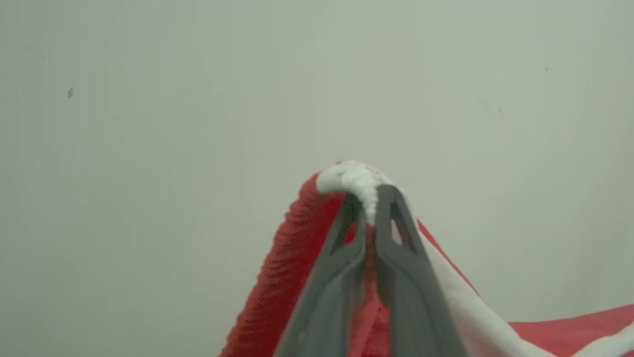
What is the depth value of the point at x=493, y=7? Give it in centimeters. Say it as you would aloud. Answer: fifty-two centimetres
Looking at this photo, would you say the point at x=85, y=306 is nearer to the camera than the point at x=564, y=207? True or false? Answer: true
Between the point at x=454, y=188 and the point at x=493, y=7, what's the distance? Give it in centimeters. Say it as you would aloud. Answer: twenty-seven centimetres
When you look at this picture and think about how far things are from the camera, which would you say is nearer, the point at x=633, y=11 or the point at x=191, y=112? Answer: the point at x=191, y=112
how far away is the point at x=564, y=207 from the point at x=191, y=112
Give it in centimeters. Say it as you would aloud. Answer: sixty-eight centimetres
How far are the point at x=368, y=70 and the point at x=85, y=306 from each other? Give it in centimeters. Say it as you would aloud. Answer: forty-one centimetres
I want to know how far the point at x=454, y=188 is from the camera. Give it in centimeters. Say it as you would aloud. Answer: fifty-seven centimetres
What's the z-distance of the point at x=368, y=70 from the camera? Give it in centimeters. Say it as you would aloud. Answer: forty-eight centimetres
